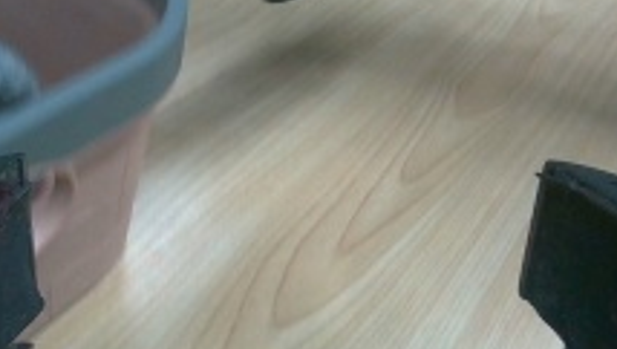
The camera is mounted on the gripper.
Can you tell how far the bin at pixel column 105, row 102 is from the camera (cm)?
The bin at pixel column 105, row 102 sits about 11.7 cm away.

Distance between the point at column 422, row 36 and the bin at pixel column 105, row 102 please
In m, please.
My estimate is 0.249 m.

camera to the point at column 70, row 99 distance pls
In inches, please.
It's 4.3 in away.

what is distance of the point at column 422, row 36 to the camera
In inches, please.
I'd estimate 13.3 in.

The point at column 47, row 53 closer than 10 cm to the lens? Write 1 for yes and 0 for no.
0

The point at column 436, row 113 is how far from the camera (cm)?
I'd say 29.3 cm.

